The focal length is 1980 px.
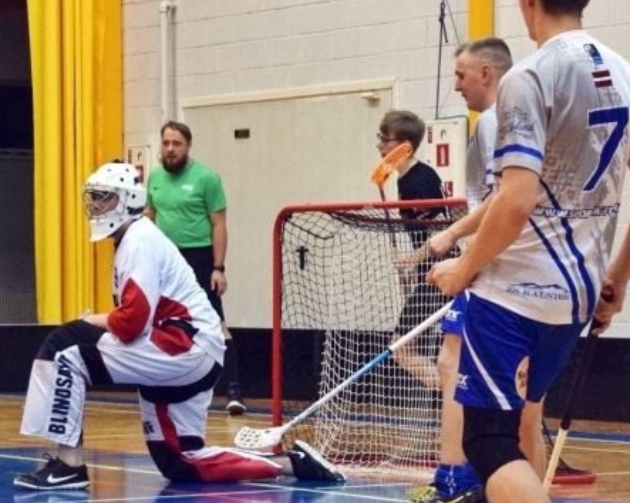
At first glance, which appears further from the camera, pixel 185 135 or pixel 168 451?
pixel 185 135

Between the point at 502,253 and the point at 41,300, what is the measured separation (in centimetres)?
996

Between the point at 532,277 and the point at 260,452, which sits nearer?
the point at 532,277

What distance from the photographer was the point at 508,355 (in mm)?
4323

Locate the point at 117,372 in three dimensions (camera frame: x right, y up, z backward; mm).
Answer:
(-727, -447, -7288)

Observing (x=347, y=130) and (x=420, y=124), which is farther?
(x=347, y=130)

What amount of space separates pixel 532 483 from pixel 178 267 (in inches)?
134

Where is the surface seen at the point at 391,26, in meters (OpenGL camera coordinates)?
(0.47, 1.38, -12.10)

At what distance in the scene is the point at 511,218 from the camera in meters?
4.14

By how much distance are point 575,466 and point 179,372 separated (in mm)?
1925

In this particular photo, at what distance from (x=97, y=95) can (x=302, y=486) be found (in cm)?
711

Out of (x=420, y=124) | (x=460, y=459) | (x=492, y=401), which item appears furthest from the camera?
(x=420, y=124)

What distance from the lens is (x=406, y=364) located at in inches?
327

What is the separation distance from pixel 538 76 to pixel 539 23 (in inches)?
10.0

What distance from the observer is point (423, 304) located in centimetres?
883

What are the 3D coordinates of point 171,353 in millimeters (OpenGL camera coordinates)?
(-528, -374, -7283)

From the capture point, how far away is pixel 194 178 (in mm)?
11408

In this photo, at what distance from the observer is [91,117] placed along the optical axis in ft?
46.3

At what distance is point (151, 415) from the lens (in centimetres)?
751

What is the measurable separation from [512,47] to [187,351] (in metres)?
4.57

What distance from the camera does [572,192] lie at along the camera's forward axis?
14.4 feet

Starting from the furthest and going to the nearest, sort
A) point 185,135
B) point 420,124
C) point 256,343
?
point 256,343 > point 185,135 > point 420,124

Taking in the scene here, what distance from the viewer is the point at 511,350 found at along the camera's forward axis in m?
4.33
